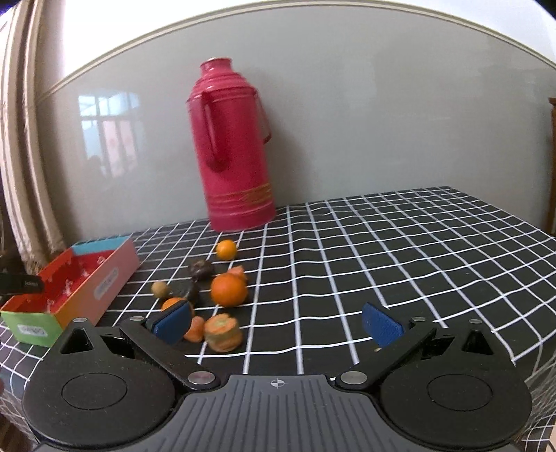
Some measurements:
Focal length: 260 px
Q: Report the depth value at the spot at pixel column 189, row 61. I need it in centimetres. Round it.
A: 52
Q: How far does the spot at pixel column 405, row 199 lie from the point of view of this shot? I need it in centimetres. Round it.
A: 56
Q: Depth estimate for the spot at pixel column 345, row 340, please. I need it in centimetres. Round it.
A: 22
